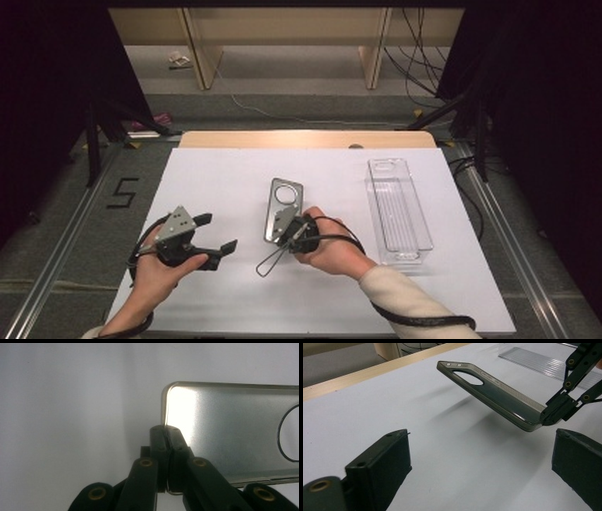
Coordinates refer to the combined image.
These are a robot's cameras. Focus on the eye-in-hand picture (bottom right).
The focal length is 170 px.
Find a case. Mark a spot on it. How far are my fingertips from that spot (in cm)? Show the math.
Where the fingertips would meet: pixel (482, 436), depth ≈ 11.4 cm
Case: pixel (490, 394), depth ≈ 21.2 cm
Forward = object depth − fingertip depth = 21.2 − 11.4 = 9.8 cm
Right of the fingertips ≈ 1.8 cm
Down from the fingertips ≈ -4.5 cm
Distance = √(forward² + right² + down²) = √(9.8² + 1.8² + (-4.5)²) = 10.9 cm
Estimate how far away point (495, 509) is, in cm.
18.0
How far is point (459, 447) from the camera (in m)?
0.236
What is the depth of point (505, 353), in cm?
43.7
